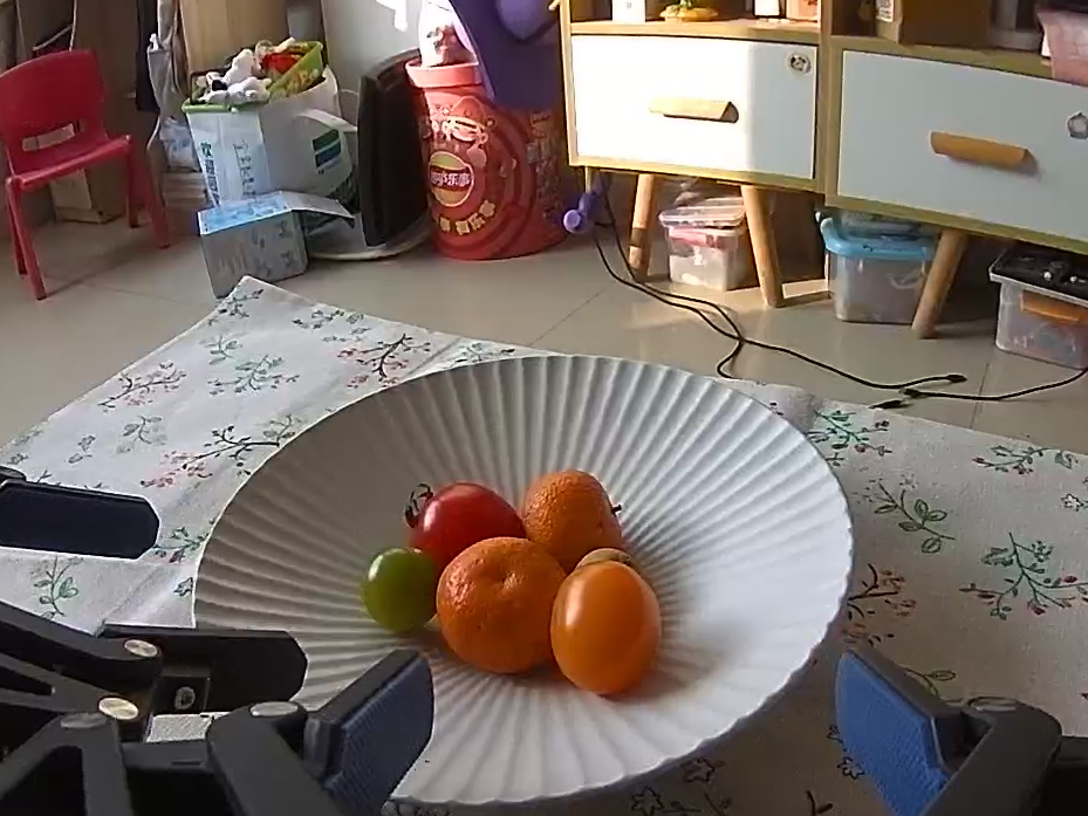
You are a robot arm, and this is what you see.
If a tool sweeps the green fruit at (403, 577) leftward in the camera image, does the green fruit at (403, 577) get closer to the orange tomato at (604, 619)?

no

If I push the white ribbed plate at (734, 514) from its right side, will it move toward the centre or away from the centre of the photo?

toward the centre

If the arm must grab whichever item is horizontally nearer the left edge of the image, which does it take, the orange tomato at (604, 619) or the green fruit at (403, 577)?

the green fruit

